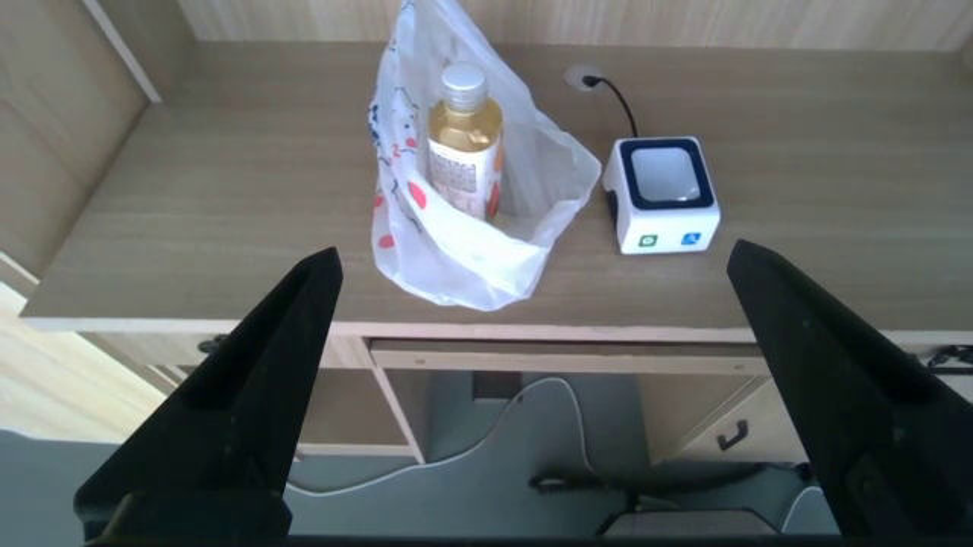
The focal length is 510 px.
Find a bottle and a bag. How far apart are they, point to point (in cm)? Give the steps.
Bottle: pixel (464, 116), depth ≈ 38.1 cm
Bag: pixel (464, 260), depth ≈ 40.5 cm
Difference in the image plane ≈ 10.7 cm
Depth difference = 40.5 − 38.1 = 2.4 cm
Distance = √(difference in the image plane² + depth difference²) = √(10.7² + 2.4²) = 11.0 cm
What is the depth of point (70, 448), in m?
1.06
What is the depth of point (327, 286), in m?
0.12
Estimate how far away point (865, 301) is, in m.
0.45
